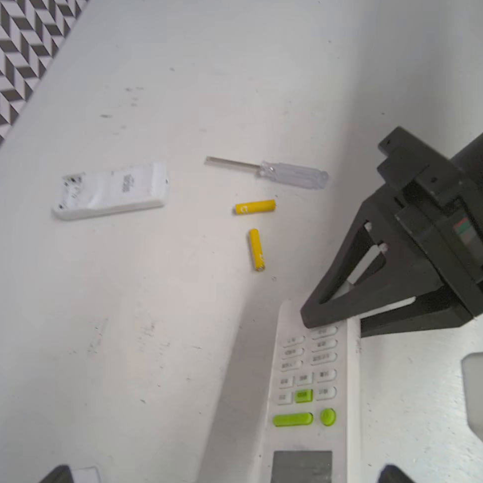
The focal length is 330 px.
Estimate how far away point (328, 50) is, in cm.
43.8
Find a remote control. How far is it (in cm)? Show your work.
Position in the image: (308, 404)
Endpoints: (265, 424), (358, 430)
Size in the image = √((358 - 265)² + (430 - 424)²) = 93 px
Actual size ≈ 5.3 cm
Depth = focal length · actual size / size in the image = 330 · 5.3 / 93 = 18.8 cm
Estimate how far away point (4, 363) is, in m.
0.363
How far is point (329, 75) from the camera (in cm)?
42.1
